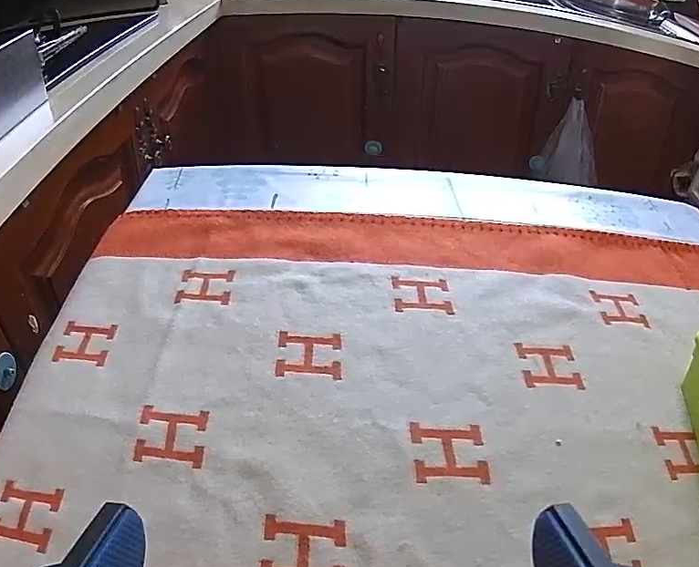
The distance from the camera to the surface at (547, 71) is 106 centimeters.
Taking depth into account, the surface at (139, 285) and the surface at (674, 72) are 115 centimeters apart.
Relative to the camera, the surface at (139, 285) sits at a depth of 45 centimeters.
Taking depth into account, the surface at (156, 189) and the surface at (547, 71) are 85 centimeters apart.
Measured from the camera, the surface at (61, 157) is 51 centimeters away.
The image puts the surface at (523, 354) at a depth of 40 centimeters.
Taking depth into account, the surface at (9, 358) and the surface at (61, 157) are 21 centimeters apart.
